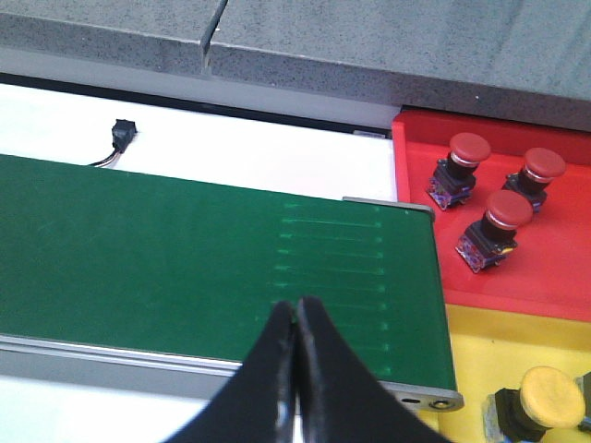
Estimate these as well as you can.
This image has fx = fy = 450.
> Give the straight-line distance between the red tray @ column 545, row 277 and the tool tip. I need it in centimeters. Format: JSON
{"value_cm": 39.1}
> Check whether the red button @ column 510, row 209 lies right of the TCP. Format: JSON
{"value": true}
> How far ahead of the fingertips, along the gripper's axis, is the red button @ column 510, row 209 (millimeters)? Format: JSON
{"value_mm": 257}
